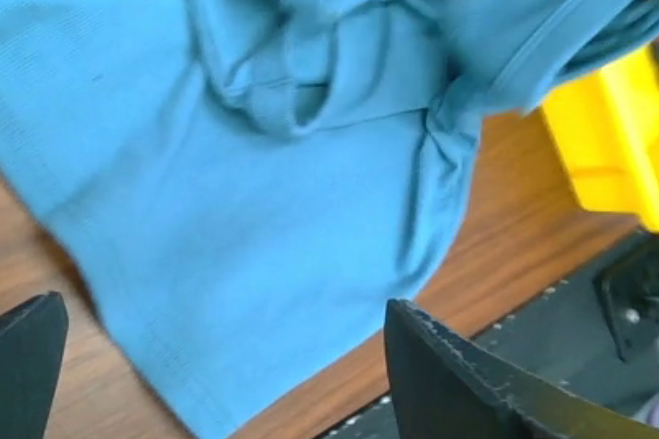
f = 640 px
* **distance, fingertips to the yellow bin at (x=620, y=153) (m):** 0.340
